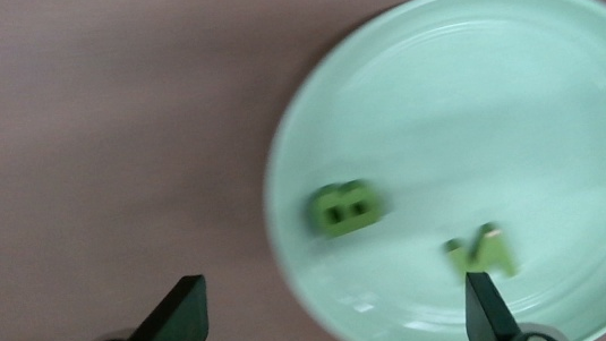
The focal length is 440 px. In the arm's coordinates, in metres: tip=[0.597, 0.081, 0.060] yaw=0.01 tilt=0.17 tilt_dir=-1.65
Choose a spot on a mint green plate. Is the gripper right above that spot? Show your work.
Mint green plate: at (589, 52)
Spot straight below the gripper: (343, 211)
Offset right in the image ≈ 0.113 m
Offset up in the image ≈ 0.077 m
Image right, in the arm's axes = (cos(yaw), sin(yaw)) = (cos(0.01), sin(0.01)) = (1.000, 0.010)
Image up, in the arm's axes = (-sin(yaw), cos(yaw)) = (-0.010, 1.000)
Move = offset right × image right + offset up × image up = 0.113 × (1.000, 0.010) + 0.077 × (-0.010, 1.000) = (0.112, 0.078) m
Target = tip + move = (0.597, 0.081) + (0.112, 0.078) = (0.709, 0.159) m
Length of the move = √(0.112² + 0.078²) = 0.136 m
Lined up (within 0.02 m)? 0.136 ≥ 0.02, so no
